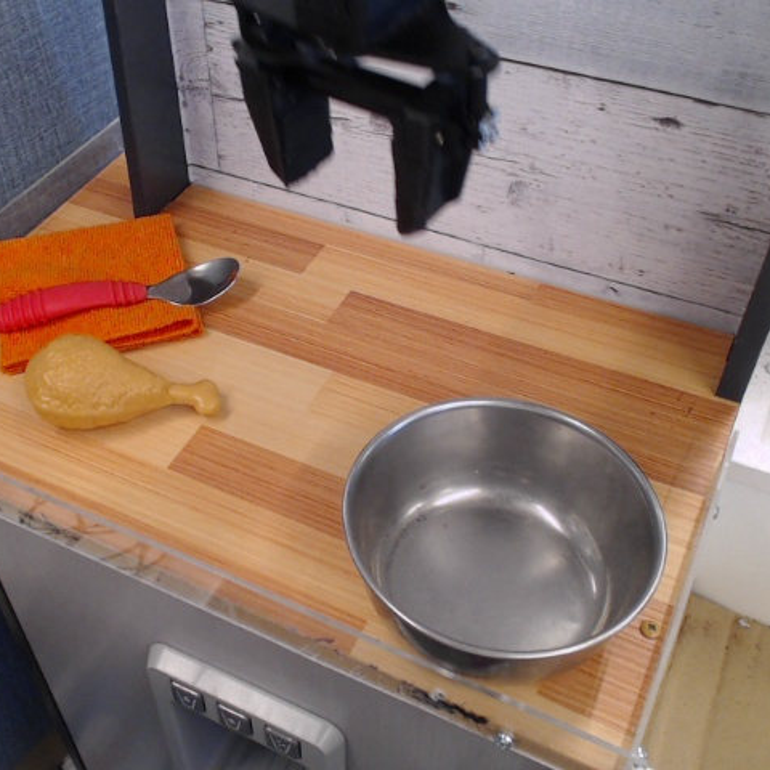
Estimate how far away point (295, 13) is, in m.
0.298
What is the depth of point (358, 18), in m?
0.284
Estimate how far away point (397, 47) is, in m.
0.288
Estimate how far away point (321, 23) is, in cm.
29.4
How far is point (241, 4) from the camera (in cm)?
31.7
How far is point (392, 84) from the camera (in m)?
0.308
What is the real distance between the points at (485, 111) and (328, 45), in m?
0.051
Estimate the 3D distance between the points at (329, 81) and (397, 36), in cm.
3.3
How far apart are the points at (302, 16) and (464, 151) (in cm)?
6.7
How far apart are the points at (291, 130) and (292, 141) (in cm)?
0.5
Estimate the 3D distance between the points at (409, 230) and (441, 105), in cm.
4.9
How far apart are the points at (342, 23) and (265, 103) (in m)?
0.051
